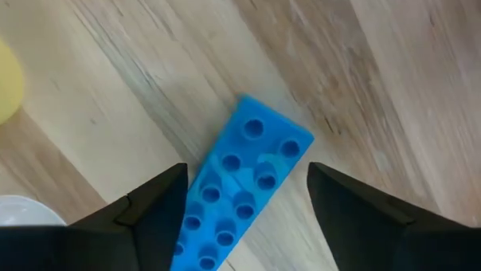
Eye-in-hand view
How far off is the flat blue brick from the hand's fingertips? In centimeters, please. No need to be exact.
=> ~1 cm.
